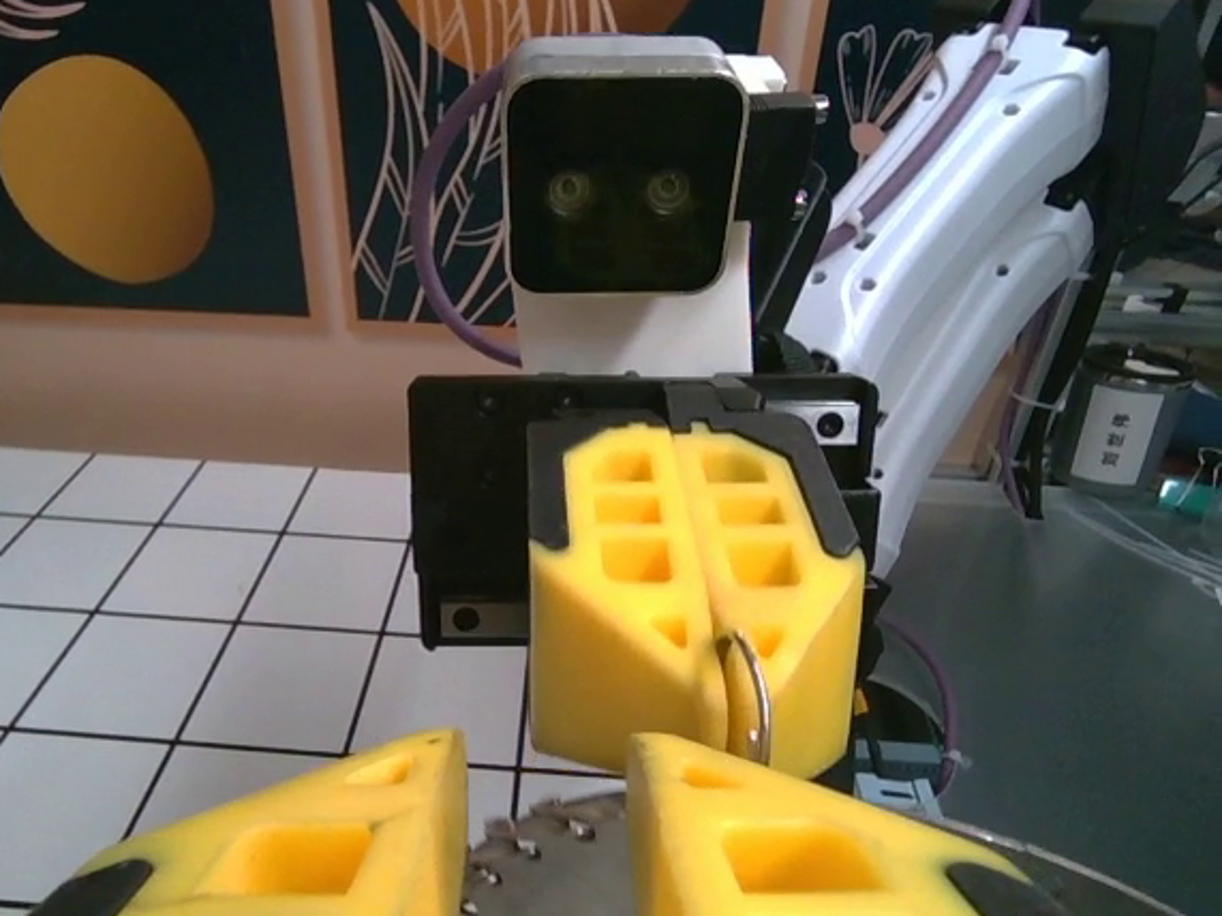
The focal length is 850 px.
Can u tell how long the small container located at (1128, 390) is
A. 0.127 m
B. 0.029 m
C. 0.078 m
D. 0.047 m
A.

